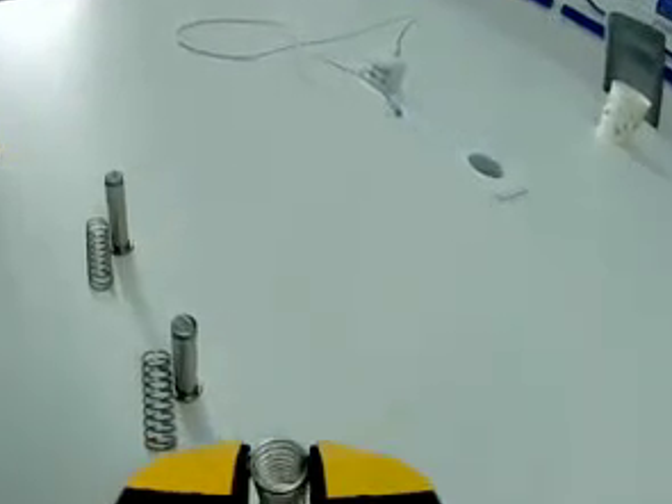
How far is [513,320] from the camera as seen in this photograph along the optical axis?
12.66 inches

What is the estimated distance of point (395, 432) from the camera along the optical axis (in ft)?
0.799

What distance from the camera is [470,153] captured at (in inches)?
18.92

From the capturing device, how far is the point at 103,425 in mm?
206

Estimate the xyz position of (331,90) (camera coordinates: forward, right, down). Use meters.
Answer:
(0.518, -0.003, -0.181)

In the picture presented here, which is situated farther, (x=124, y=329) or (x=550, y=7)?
(x=550, y=7)

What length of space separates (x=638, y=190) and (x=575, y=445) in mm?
422

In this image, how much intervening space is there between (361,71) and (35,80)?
1.281ft

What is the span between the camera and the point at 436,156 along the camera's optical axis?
45.9 cm

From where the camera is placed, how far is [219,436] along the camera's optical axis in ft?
0.721

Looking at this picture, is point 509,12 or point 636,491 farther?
point 509,12

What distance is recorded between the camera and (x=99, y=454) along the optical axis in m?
0.195

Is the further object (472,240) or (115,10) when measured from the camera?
(115,10)

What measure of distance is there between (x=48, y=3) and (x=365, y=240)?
0.669 metres

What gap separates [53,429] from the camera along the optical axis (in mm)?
195

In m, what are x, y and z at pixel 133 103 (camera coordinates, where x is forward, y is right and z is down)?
(0.418, -0.194, -0.142)

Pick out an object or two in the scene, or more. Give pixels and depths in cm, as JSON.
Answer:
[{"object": "held spring", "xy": [279, 473], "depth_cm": 11.6}]

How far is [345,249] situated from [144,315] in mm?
144
